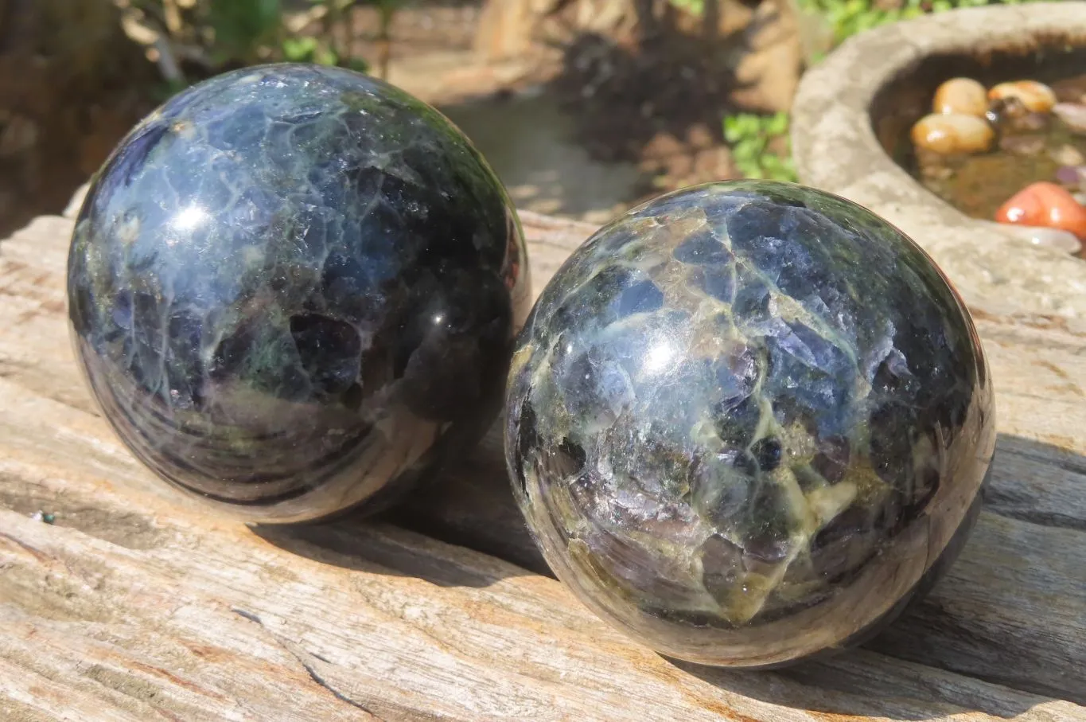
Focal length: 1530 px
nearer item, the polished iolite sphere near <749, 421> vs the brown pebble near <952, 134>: The polished iolite sphere.
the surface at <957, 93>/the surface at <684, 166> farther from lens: The surface at <684, 166>.
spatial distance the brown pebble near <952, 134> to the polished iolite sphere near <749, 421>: 20.0 cm.
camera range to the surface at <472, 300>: 24.5 cm.
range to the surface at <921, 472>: 22.0 cm.
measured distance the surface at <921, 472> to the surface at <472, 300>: 7.5 cm.
